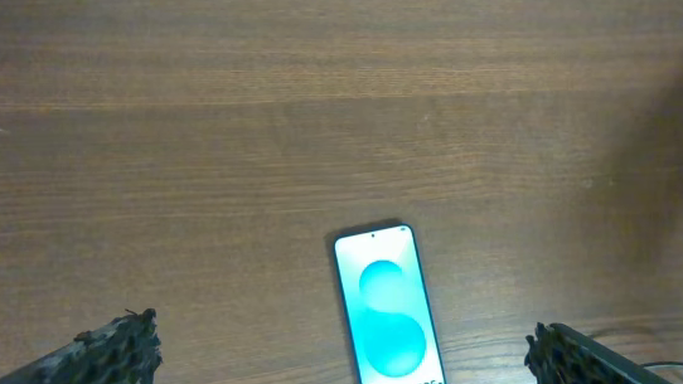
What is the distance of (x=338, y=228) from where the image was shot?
37.7 centimetres

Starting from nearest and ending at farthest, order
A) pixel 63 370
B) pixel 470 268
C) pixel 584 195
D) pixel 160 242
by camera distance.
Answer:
pixel 63 370 → pixel 160 242 → pixel 470 268 → pixel 584 195

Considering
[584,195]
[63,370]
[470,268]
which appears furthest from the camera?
[584,195]

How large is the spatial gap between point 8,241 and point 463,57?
448 millimetres

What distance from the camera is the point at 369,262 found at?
36.6cm

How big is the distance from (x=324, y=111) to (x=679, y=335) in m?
0.43

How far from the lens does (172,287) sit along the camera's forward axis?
0.35 meters

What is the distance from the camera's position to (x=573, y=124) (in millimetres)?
428

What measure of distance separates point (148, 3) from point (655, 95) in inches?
21.39

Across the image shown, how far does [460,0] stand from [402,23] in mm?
73

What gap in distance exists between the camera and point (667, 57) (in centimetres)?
45.9

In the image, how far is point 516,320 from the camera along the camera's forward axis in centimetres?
38.4

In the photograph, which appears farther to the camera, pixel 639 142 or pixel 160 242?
pixel 639 142

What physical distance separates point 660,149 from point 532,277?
0.21 m

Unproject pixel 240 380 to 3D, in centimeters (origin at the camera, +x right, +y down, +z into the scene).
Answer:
(-8.6, 16.0, 34.4)

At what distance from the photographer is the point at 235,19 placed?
0.40 meters

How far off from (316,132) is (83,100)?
8.18 inches

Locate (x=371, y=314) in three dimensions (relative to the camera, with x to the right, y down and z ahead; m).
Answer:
(0.026, 0.108, 0.359)

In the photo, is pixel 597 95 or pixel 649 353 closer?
pixel 649 353

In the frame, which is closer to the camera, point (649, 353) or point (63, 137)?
point (63, 137)

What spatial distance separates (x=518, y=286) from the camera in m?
0.39

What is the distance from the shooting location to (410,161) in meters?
0.40

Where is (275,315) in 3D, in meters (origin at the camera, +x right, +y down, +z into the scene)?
(-0.057, 0.108, 0.357)
